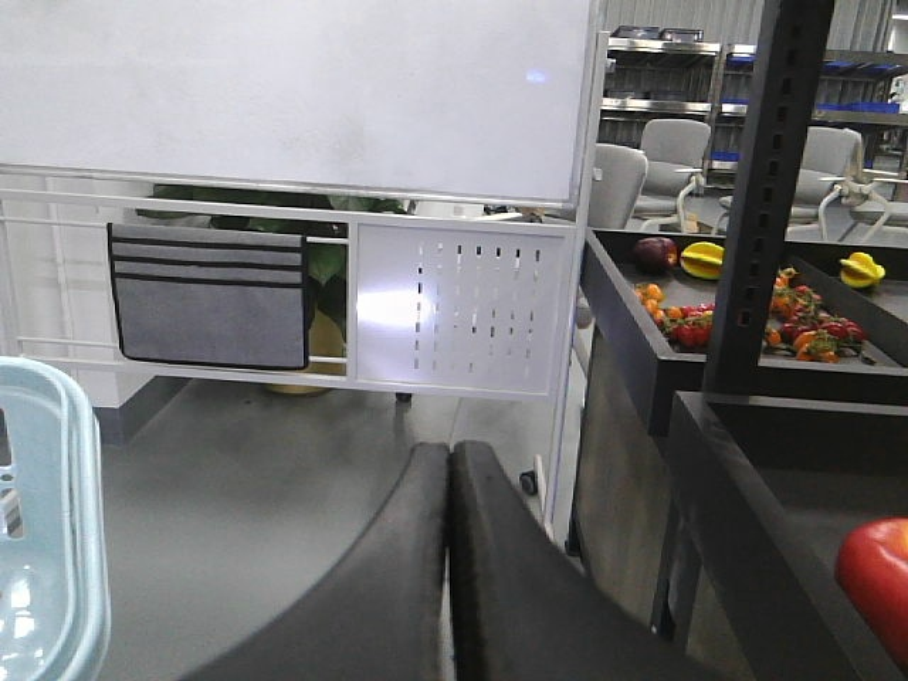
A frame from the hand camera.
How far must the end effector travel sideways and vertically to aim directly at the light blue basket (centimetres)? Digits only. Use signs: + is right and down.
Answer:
[-20.7, 20.3]
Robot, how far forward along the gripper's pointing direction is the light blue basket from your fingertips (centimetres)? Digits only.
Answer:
19.6
